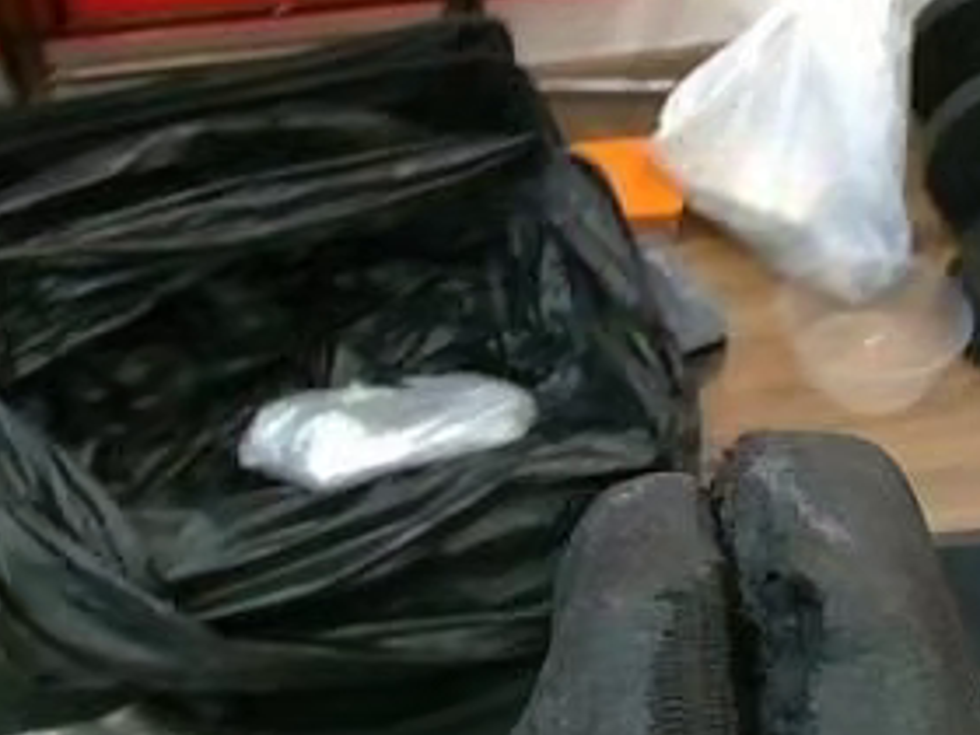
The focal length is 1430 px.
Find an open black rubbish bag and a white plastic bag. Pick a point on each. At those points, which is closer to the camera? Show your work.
Open black rubbish bag: pixel (243, 379), depth ≈ 109.8 cm
White plastic bag: pixel (803, 134), depth ≈ 135.8 cm
Depths: 109.8 < 135.8
Closer to the camera: open black rubbish bag
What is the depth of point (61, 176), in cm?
101.6
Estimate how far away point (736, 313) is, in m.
1.372
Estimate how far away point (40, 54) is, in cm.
129.2
